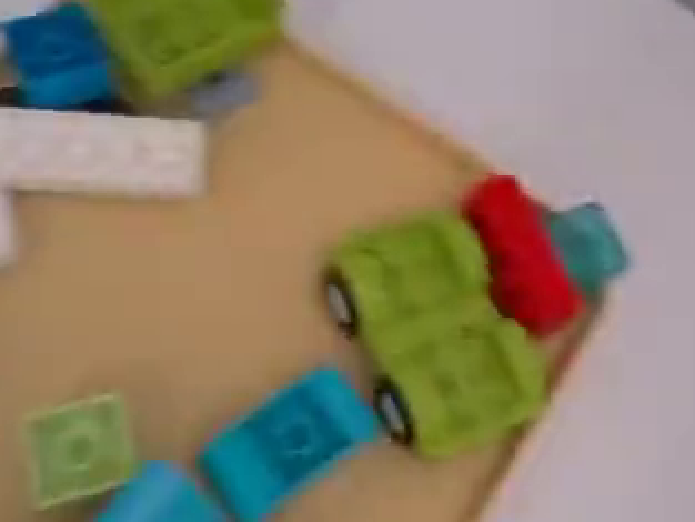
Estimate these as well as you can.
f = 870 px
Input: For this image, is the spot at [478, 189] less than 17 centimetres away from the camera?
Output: no
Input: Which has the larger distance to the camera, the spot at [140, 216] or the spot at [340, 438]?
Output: the spot at [140, 216]
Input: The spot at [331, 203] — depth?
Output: about 37.8 centimetres
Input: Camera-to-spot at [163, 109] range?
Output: about 38.2 centimetres
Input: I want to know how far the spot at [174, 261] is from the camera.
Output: about 35.8 centimetres
